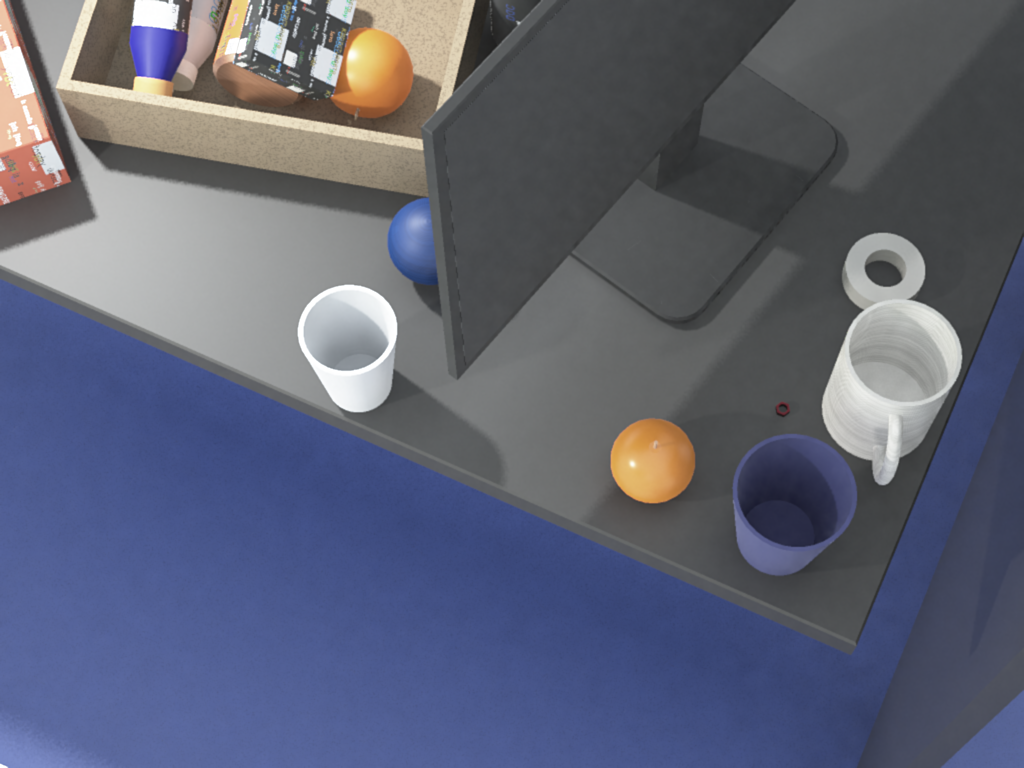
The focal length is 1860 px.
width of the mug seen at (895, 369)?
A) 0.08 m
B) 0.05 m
A
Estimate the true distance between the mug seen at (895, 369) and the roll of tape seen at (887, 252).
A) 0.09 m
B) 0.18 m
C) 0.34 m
A
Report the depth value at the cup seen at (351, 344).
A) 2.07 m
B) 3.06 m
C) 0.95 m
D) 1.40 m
D
